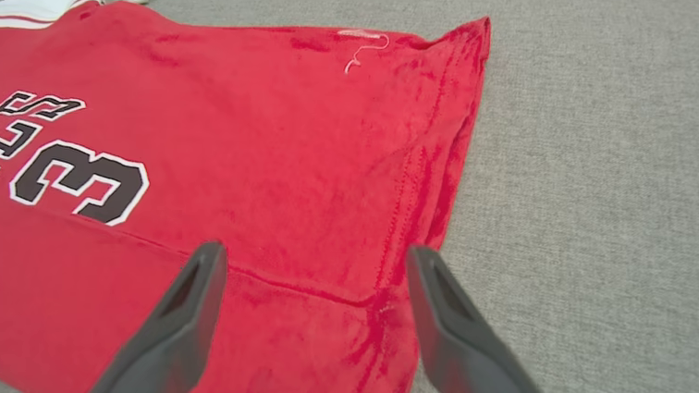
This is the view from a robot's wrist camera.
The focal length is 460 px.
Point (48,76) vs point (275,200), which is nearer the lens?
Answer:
point (275,200)
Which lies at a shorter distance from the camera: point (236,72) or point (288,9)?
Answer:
point (236,72)
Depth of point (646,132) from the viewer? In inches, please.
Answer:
8.8 inches
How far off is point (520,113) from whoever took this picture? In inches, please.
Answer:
9.4 inches
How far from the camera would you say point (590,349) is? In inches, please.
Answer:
6.5 inches
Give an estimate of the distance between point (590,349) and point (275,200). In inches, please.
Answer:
5.4 inches
